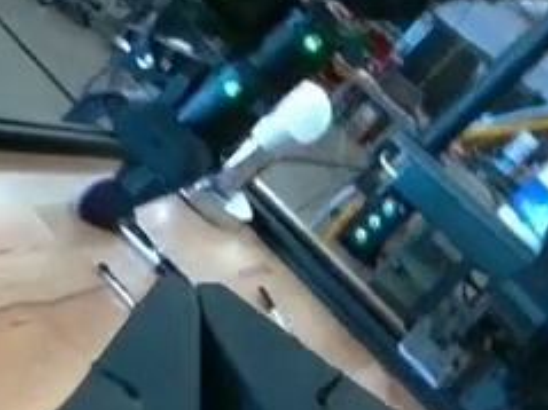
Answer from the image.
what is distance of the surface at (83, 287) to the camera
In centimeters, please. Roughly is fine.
35 cm.
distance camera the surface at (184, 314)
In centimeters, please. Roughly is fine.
9 cm.
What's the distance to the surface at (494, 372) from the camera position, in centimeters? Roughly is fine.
72 cm.
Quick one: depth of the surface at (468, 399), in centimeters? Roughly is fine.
70 cm.
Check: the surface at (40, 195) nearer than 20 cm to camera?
No.
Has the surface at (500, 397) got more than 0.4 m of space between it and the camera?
Yes.
